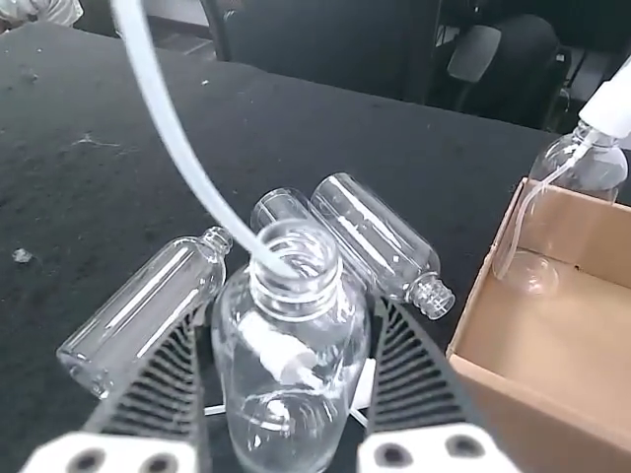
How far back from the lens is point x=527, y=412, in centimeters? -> 17 centimeters
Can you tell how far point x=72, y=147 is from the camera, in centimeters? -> 37 centimeters
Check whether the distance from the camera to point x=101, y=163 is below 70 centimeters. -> yes
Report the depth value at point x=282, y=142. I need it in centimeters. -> 37 centimeters
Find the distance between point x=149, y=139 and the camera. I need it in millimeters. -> 374 millimeters
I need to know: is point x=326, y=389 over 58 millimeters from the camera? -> yes
